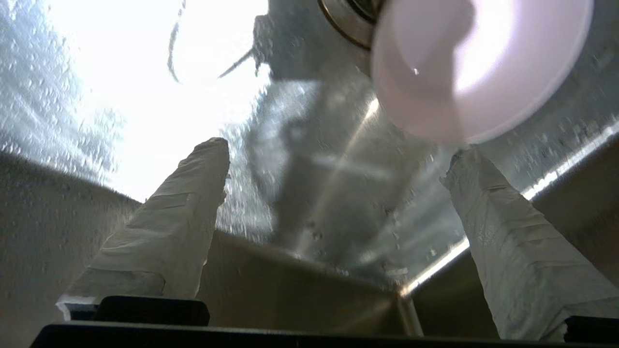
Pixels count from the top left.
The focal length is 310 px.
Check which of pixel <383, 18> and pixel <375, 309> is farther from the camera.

pixel <375, 309>

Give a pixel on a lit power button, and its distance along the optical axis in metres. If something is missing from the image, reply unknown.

unknown

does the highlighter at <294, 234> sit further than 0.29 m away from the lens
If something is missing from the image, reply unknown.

unknown

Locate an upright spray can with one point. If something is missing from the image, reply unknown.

unknown

